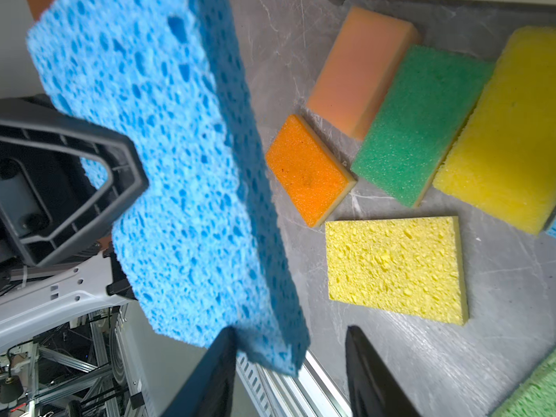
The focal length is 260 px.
Measured at the fingertips, my distance to the blue sponge at (133,44) is 4 inches.
Measured at the fingertips, my distance to the pale yellow sponge at (393,260) is 7 inches.
Measured at the fingertips, my distance to the green sponge at (440,80) is 8 inches.
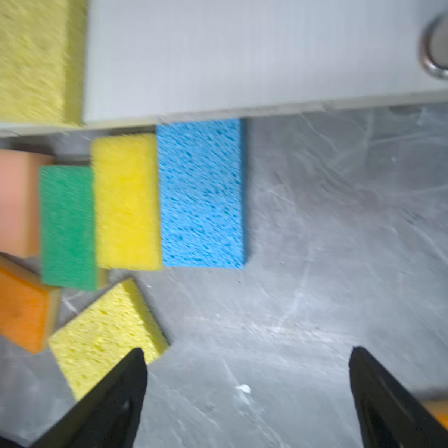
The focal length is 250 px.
Measured at the fingertips, my distance to the pale yellow sponge at (125,161) is 8 inches.
Measured at the fingertips, my distance to the orange sponge at (13,304) is 12 inches.
Measured at the fingertips, my distance to the green sponge at (70,269) is 9 inches.
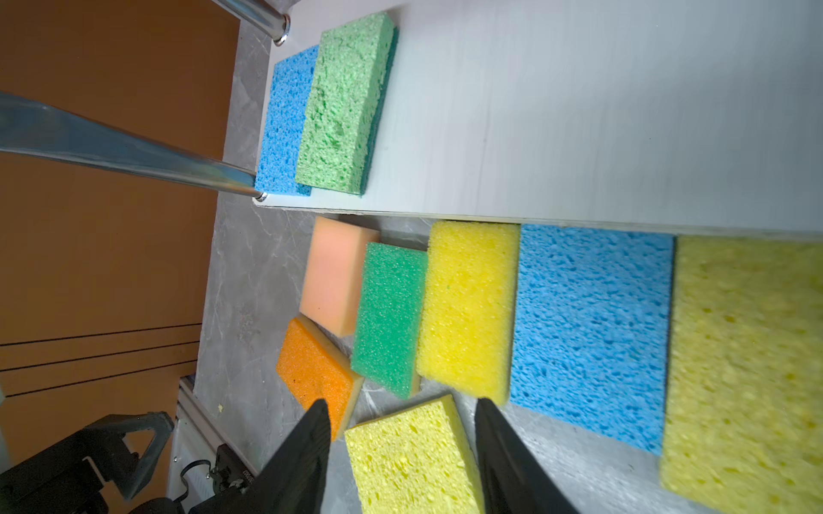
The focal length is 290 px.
Measured at the fingertips, my distance to the green sponge at (395,266) is 6 inches.
Measured at the fingertips, my distance to the blue sponge at (596,277) is 6 inches.
Measured at the fingertips, my distance to the pale yellow sponge at (741,461) is 6 inches.
